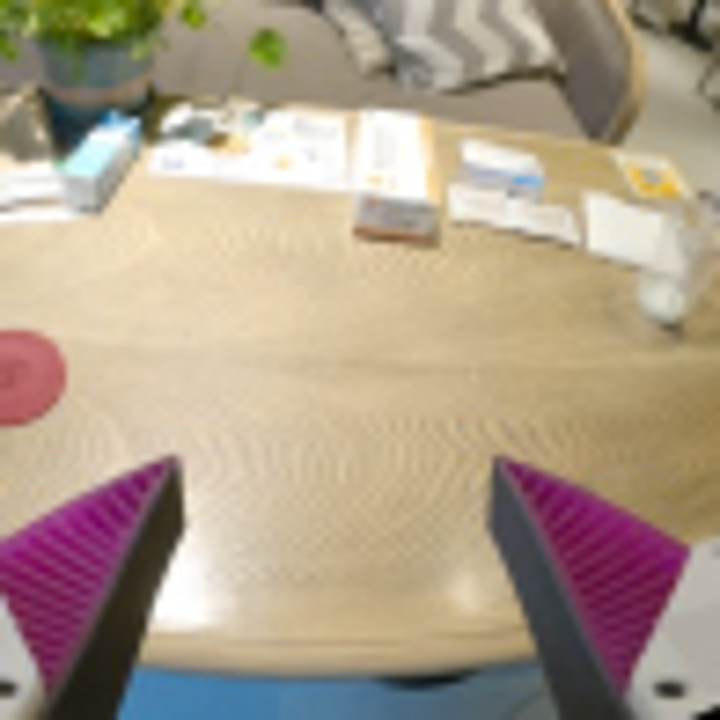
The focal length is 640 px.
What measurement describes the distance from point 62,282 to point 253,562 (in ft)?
0.938

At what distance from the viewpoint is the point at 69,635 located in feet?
0.275

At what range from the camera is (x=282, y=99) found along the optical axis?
45.02 inches

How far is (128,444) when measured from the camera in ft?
1.401

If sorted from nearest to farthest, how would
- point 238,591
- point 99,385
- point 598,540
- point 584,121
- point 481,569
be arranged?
1. point 598,540
2. point 238,591
3. point 481,569
4. point 99,385
5. point 584,121

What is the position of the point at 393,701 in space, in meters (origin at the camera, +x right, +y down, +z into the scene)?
(0.057, 0.582, 0.963)

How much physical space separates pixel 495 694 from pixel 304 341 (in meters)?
0.823

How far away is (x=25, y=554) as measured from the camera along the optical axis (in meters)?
0.101

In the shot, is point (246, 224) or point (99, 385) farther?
point (246, 224)

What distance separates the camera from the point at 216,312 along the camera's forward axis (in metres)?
0.517

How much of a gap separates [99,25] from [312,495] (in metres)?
0.453

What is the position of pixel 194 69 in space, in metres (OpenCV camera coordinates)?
(-0.334, -0.569, 1.158)

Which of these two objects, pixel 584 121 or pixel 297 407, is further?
pixel 584 121

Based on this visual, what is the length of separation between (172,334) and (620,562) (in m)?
0.438

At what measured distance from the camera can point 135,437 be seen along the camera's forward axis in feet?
1.415

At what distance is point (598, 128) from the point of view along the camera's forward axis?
49.57 inches

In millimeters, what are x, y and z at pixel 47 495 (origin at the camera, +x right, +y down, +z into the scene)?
(-205, 100, 388)

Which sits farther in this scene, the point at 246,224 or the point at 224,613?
the point at 246,224

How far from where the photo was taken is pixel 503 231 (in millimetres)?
650

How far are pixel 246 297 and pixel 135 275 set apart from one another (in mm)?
98

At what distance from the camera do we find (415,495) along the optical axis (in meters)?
0.444

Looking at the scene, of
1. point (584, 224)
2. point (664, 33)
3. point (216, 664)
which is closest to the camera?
point (216, 664)

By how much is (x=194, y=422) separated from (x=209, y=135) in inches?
14.47
